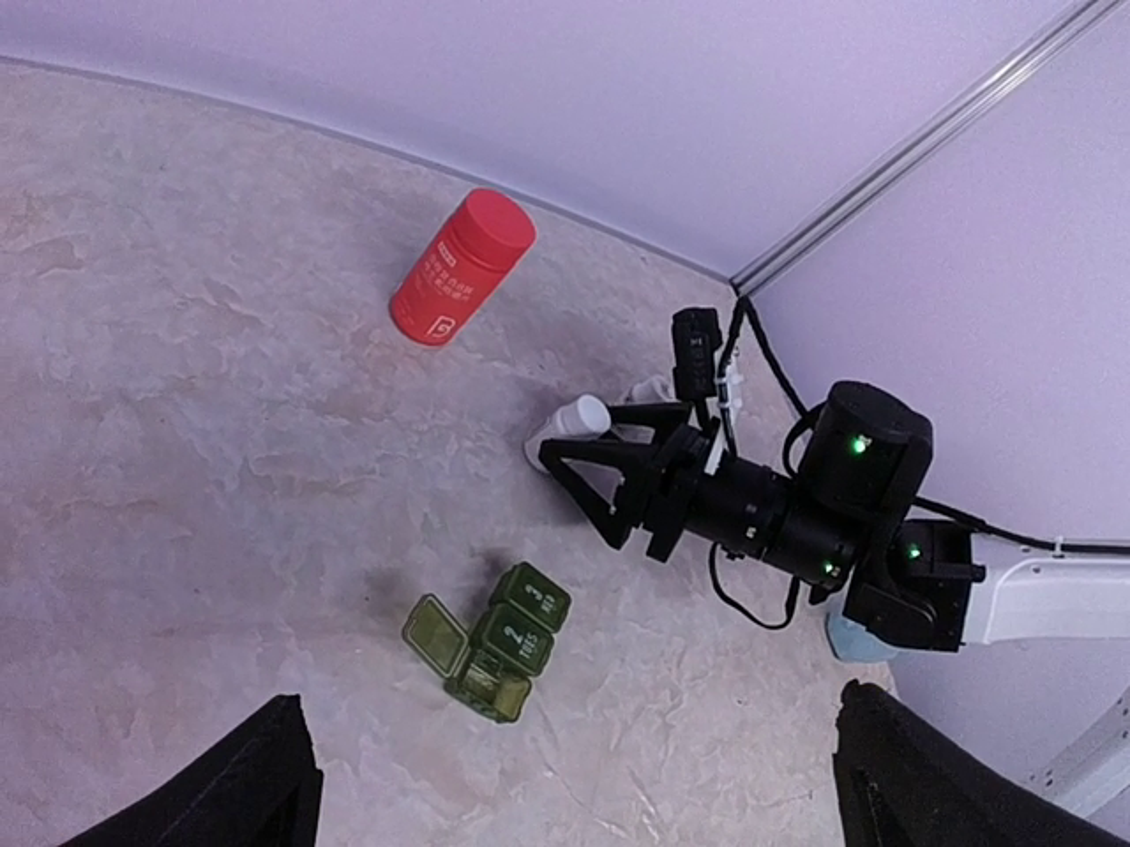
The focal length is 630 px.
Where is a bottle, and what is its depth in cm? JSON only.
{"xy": [477, 247], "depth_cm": 35.9}
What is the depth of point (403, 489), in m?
0.36
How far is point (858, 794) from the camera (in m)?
0.08
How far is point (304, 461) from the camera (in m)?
0.32
